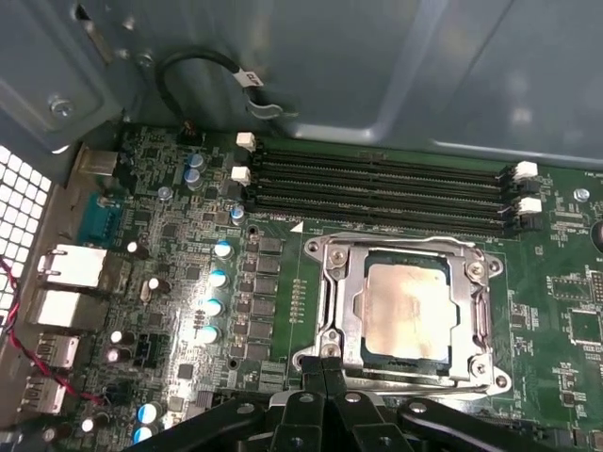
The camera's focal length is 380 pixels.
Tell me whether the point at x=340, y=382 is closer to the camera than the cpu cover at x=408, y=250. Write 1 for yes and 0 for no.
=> 1
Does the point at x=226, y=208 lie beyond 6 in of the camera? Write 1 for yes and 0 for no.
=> 1
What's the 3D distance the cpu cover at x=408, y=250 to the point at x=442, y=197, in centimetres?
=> About 3.9 cm.
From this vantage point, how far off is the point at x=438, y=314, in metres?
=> Close to 0.176 m.
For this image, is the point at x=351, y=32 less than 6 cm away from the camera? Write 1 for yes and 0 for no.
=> 0
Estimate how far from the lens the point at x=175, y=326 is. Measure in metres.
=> Roughly 0.179 m.
